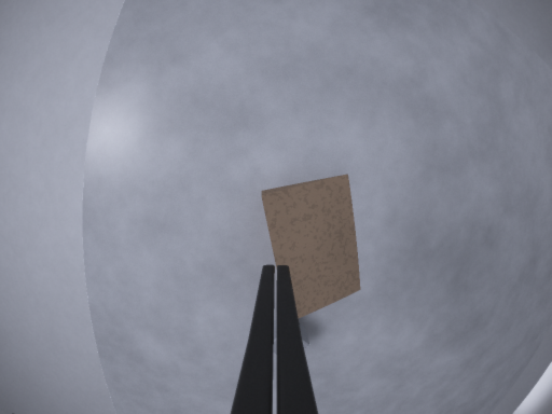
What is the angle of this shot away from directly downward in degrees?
12
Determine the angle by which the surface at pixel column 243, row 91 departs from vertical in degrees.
90
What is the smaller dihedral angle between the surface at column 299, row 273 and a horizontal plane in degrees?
19
